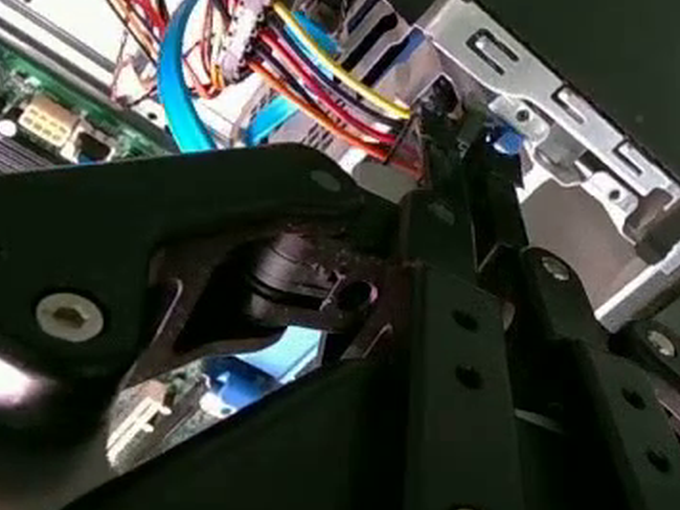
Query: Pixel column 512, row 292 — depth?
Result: ~4.9 inches
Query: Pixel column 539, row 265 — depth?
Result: ~4.9 inches
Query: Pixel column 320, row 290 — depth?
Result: ~4.4 inches
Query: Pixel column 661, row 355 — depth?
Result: ~4.5 inches
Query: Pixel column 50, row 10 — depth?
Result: ~12.3 inches
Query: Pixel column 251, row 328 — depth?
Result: ~4.3 inches
